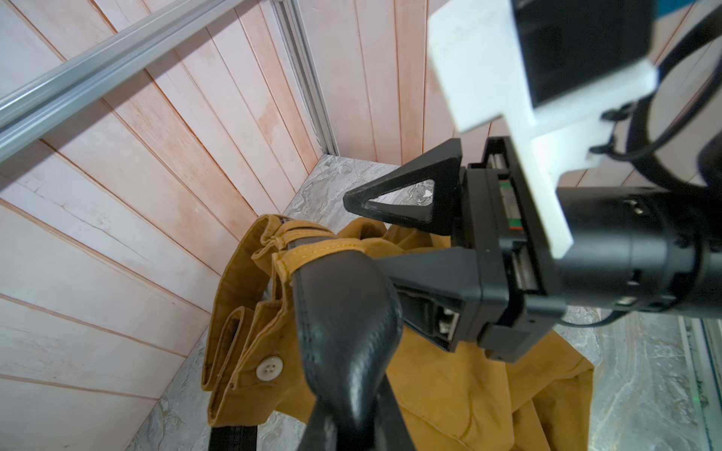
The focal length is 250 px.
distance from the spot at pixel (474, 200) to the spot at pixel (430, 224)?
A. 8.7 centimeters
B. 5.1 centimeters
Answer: B. 5.1 centimeters
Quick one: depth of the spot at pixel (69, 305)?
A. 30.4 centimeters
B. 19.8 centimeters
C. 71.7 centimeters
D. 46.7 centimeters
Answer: A. 30.4 centimeters
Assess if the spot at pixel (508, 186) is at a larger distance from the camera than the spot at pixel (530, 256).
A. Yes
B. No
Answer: A. Yes
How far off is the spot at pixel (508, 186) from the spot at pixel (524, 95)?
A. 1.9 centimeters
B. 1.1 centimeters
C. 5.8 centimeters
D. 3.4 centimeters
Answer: C. 5.8 centimeters
